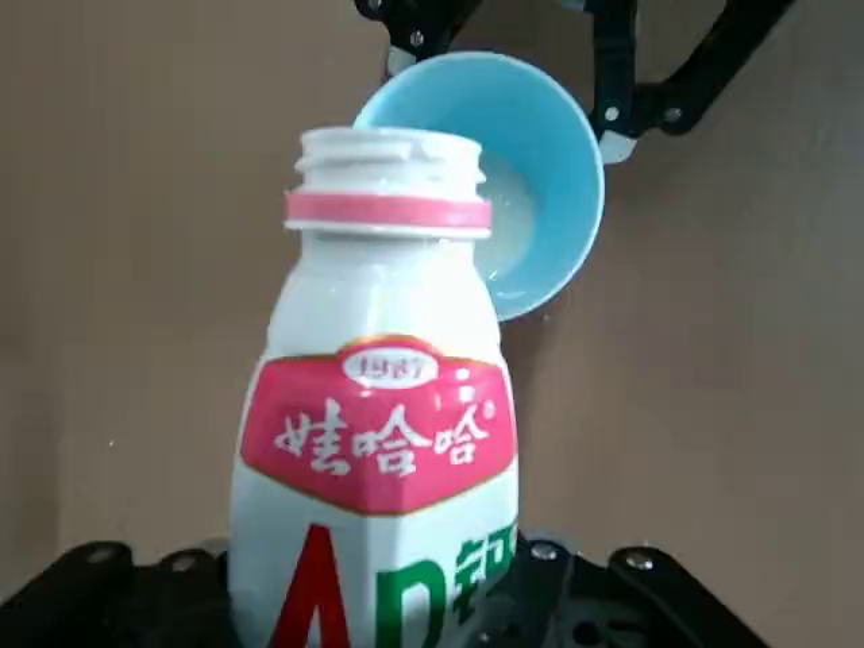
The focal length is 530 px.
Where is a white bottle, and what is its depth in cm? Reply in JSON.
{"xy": [373, 496], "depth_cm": 8.5}
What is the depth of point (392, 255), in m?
0.088
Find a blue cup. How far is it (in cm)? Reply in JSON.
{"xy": [488, 97], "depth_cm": 16.3}
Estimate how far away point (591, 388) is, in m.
0.238
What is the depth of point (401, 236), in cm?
8.7
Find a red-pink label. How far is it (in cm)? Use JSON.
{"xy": [385, 425], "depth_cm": 8.5}
